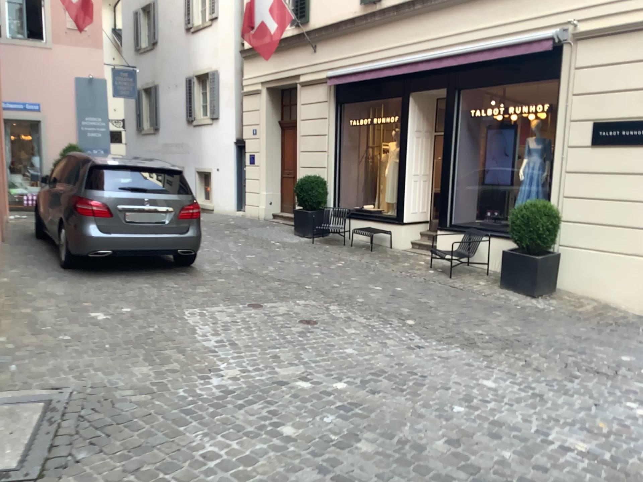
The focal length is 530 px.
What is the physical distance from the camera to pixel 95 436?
2.64 m

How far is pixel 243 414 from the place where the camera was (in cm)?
302

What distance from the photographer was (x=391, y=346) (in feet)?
15.2

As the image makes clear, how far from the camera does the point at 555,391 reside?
3.89 meters

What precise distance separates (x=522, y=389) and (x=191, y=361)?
7.93 feet

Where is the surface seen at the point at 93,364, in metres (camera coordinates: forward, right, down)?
(3.63, -1.53, 0.84)

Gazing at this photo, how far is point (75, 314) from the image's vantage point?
15.7ft

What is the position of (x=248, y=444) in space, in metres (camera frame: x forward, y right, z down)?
(2.67, -0.34, 1.02)

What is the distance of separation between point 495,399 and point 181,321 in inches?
109

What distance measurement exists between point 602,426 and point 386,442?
1.50 metres

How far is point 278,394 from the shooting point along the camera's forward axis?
336cm

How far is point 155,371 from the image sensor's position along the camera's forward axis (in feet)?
11.7

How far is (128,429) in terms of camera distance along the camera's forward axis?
2.74m

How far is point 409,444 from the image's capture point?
2.83 metres

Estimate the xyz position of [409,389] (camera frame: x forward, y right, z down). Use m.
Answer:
(3.65, 0.64, 1.02)
